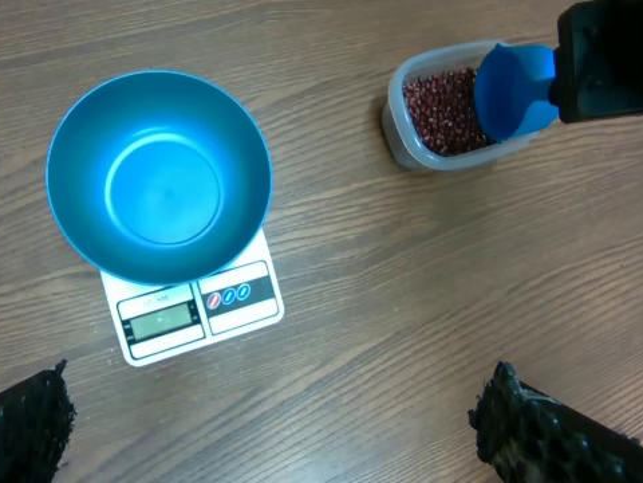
Going straight from the teal-blue bowl at x=158, y=175 to the white scale at x=194, y=307 covers 12.6 cm.
Seen from the camera, the white scale at x=194, y=307 lies at a depth of 39.3 cm.
Along the camera's viewing axis, the teal-blue bowl at x=158, y=175 is 38.4 cm out.
The surface at x=393, y=78 sits 42.5 cm from the camera.
Measured in 3D, the distance from the surface at x=393, y=78 to the surface at x=351, y=463 is 38.1 cm.
The Euclidean distance from the surface at x=308, y=125 to the surface at x=433, y=400 measures 32.2 cm.
The camera is separated from the surface at x=433, y=400 by 47.2 cm.
